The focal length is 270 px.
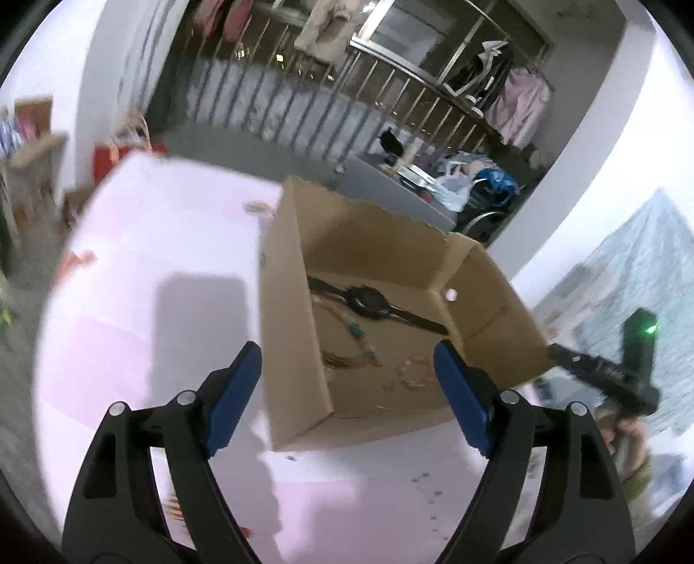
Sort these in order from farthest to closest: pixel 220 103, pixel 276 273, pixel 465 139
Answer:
pixel 465 139 → pixel 220 103 → pixel 276 273

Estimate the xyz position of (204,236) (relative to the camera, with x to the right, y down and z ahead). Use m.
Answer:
(-0.178, -0.053, 0.293)

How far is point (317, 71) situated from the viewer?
155.3cm

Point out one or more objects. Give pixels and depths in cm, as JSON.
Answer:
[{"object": "metal-barred railing", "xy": [304, 117], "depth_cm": 180.0}, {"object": "desk", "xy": [143, 243], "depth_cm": 23.8}, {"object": "watch", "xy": [369, 302], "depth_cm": 30.3}]

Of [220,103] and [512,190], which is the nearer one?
[512,190]

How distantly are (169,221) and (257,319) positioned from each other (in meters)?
0.183

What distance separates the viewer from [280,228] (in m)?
0.220

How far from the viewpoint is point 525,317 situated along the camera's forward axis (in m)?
0.275

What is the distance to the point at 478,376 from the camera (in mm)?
85

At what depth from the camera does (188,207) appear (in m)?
0.315

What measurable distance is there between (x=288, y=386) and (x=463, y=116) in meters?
2.453

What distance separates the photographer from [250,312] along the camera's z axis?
0.252m

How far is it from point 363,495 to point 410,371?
150mm

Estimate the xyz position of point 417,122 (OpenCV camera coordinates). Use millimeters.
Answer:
(574, -1299, 1881)

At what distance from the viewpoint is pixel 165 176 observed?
336 mm

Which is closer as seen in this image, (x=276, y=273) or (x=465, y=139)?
(x=276, y=273)

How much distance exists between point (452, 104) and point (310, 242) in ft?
7.308

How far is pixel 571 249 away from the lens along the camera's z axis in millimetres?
1094
